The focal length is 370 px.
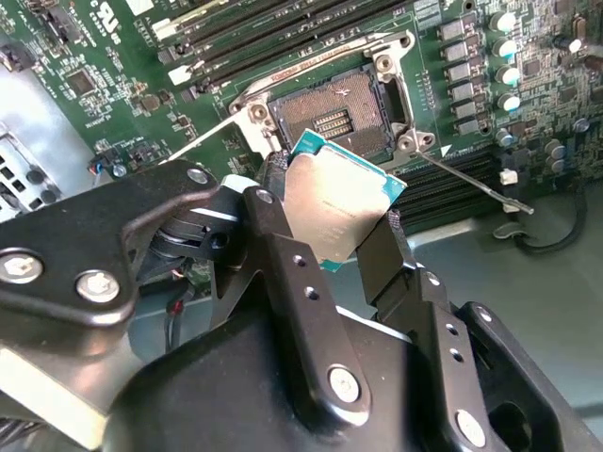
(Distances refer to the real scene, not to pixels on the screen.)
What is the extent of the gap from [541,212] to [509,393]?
0.556 ft

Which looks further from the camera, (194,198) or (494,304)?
(494,304)

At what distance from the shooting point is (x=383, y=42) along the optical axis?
0.186 metres

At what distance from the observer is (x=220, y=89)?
20.4 centimetres

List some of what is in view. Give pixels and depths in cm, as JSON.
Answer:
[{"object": "cpu", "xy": [334, 201], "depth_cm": 14.7}]

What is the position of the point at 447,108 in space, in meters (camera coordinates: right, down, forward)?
(0.081, -0.064, 0.205)

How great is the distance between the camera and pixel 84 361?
2.33 inches

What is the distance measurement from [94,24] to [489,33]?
0.199m

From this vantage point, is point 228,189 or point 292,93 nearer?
point 228,189

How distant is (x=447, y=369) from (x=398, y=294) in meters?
0.045

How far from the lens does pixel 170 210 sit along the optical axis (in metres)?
0.090

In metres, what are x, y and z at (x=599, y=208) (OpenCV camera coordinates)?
(0.173, -0.009, 0.213)

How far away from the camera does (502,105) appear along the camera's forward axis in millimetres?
197

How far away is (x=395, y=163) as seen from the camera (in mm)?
225

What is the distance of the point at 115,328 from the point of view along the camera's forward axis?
0.059 m

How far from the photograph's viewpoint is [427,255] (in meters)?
0.242

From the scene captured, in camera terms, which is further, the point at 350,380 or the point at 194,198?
the point at 194,198

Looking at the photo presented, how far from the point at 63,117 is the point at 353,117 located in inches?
7.09
